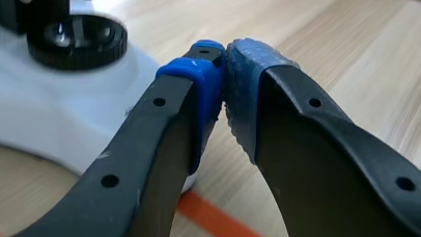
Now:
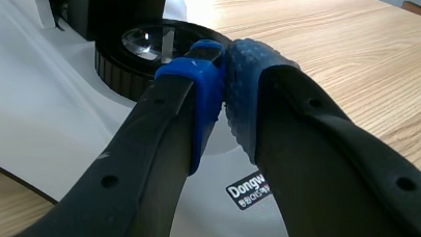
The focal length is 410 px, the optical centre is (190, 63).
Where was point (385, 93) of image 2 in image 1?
[253, 34]
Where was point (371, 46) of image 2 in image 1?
out of view
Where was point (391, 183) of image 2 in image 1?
on the gripper
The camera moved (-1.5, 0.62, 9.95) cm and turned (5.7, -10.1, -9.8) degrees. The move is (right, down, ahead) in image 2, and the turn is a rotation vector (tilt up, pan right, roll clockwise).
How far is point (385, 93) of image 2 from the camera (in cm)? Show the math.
Match in image 1: (253, 34)
Lens distortion: small
With the camera's turn undone = (253, 34) rotated by (-5.7, 10.1, 9.8) degrees = (330, 92)
Disparity in x = 330 - 385 = -55 px
Pixels from centre = 330 - 190 = 140 px
Depth = (focal length · move right - pixels from centre · move ahead) / disparity = (410 · (-1.5) - 140 · 9.95) / (-55) = (-615 - 1393) / (-55) = -2008 / (-55) = 36.5 cm
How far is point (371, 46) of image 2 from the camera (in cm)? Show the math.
Match in image 1: out of view, so can't triangulate
Depth by eye ≈ 45.6 cm
